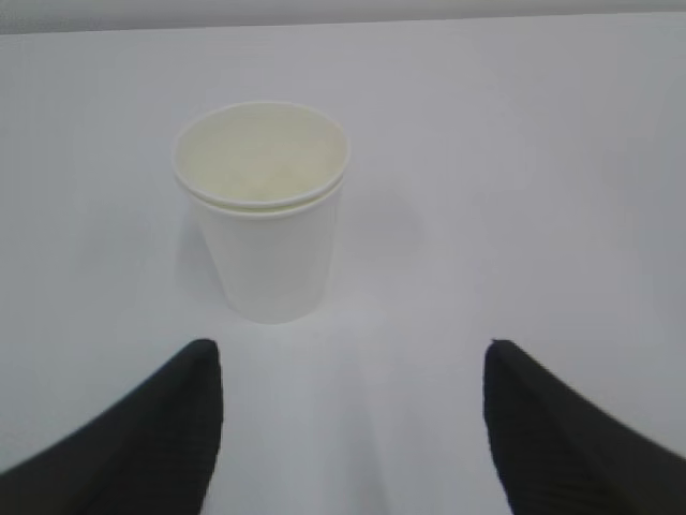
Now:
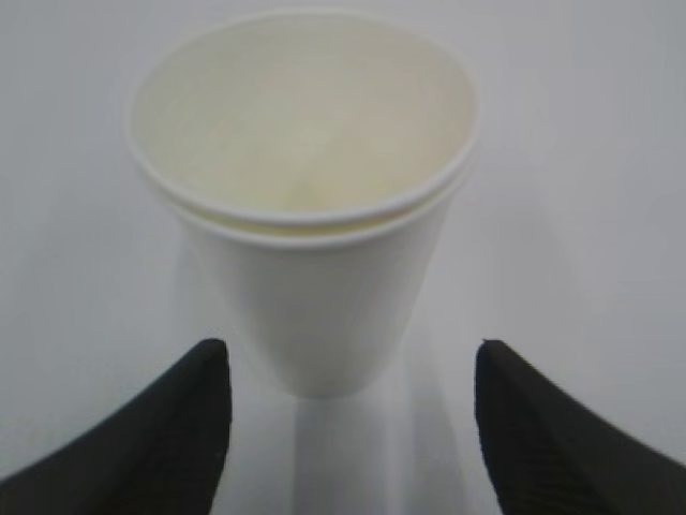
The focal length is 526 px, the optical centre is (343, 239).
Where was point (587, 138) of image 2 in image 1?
[451, 163]
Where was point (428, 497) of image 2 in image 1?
[349, 375]
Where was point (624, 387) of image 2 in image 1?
[464, 310]
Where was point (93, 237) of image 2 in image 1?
[115, 246]
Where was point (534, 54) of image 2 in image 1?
[418, 106]
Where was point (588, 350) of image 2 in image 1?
[444, 291]
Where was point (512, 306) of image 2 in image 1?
[400, 270]
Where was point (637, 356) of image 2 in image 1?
[473, 292]
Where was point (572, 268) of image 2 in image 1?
[437, 245]
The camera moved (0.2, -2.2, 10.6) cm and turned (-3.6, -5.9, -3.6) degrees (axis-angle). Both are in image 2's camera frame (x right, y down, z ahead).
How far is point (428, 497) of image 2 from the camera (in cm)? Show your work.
In image 1: (349, 375)
Lens distortion: small
With the camera's turn undone = (349, 375) rotated by (3.6, 5.9, 3.6) degrees = (395, 343)
Parallax in y = 343 - 497 = -154 px
Pixels from centre = 343 - 239 = 104 px
Depth = (focal length × move down - pixels from centre × move ahead) / parallax = (526 × (-2.2) - 104 × 10.6) / (-154) = (-1157.2 - 1102.4) / (-154) = -2259.6 / (-154) = 14.7 cm
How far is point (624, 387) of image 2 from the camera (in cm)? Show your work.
In image 1: (464, 310)
Lens distortion: small
With the camera's turn undone = (464, 310) rotated by (3.6, 5.9, 3.6) degrees = (518, 287)
Parallax in x = 518 - 624 = -106 px
Pixels from centre = 518 - 343 = 175 px
Depth = (focal length × move right - pixels from centre × move ahead) / parallax = (526 × 0.2 - 175 × 10.6) / (-106) = (105.2 - 1855) / (-106) = -1749.8 / (-106) = 16.5 cm
